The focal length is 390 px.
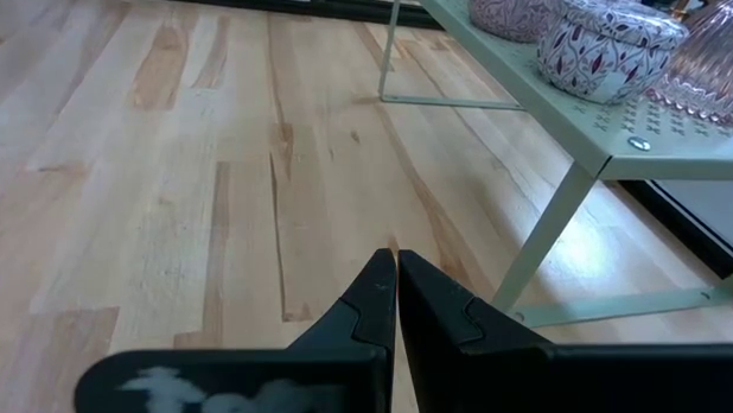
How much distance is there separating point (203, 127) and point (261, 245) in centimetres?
15.3

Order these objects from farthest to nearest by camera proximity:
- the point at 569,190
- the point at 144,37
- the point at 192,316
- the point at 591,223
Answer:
the point at 144,37
the point at 591,223
the point at 192,316
the point at 569,190

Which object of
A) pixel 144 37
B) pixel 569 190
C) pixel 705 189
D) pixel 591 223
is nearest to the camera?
pixel 569 190

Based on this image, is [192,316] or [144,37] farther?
[144,37]

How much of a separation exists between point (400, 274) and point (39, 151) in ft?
1.08

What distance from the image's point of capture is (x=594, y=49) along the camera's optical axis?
0.17 meters

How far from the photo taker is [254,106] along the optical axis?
1.289 ft

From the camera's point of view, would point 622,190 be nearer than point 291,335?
No

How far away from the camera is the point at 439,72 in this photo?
0.55 meters

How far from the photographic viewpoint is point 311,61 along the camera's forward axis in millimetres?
500

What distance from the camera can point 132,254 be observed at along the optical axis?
0.24 meters

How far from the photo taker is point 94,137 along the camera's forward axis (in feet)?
1.03

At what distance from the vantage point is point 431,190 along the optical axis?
342 mm

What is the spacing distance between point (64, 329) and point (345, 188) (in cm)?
20.3

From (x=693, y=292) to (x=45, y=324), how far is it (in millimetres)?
442

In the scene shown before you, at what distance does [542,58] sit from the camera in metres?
0.20

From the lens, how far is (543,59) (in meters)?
0.20

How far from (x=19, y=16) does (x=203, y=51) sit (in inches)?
8.32

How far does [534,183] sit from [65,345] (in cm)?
38.2

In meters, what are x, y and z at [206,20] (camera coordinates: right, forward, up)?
(-0.226, 0.542, 0.264)

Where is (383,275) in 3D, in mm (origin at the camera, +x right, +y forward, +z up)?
(4, 87, -16)

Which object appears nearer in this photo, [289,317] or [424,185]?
[289,317]

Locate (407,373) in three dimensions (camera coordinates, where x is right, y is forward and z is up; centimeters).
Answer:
(2.3, 21.1, -9.1)
